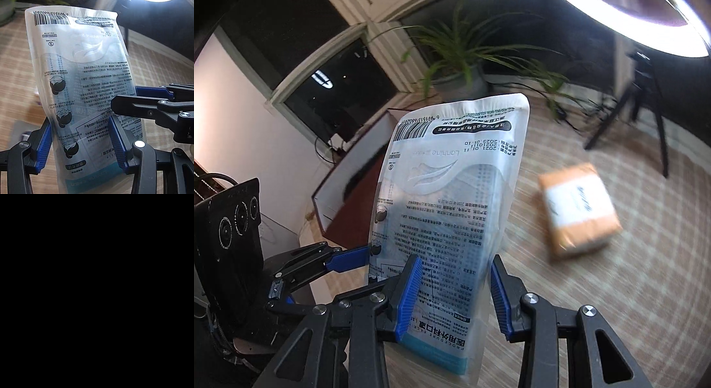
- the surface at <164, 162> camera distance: 2.7 inches
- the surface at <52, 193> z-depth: 7.5 inches
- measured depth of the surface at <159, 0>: 11.1 inches
